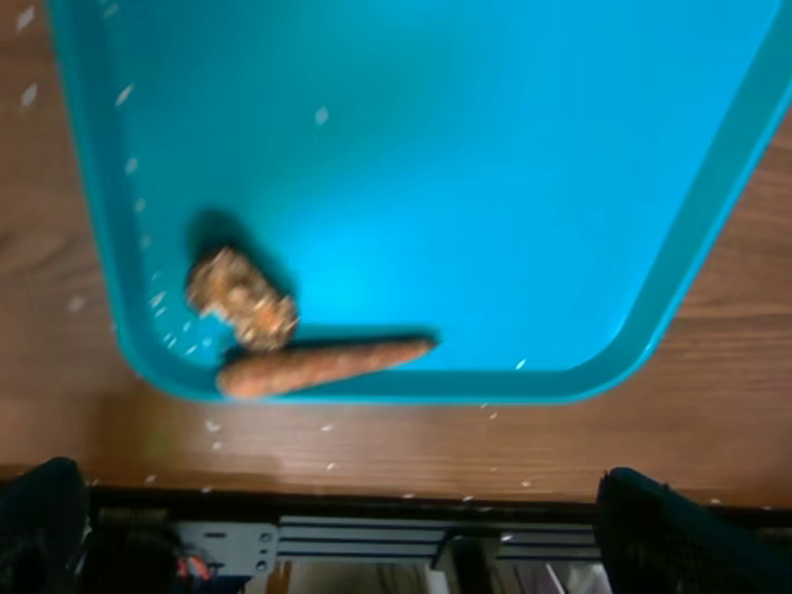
(1) How far away from the fingertips is the carrot at (327, 363)? (in cm) Round it.
Solution: roughly 20 cm
